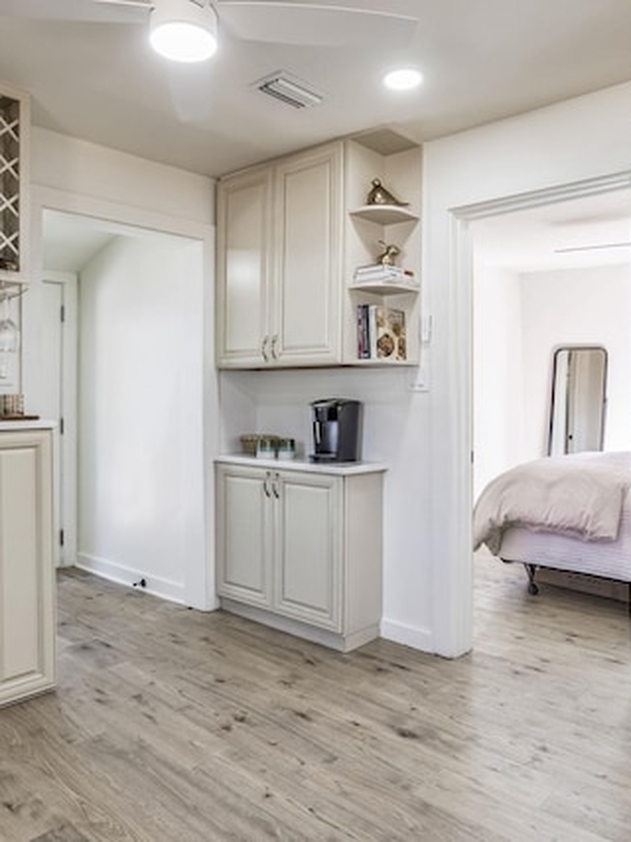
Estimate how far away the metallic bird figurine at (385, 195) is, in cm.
327.7
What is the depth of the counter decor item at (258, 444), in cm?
391.2
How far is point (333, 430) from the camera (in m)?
3.49
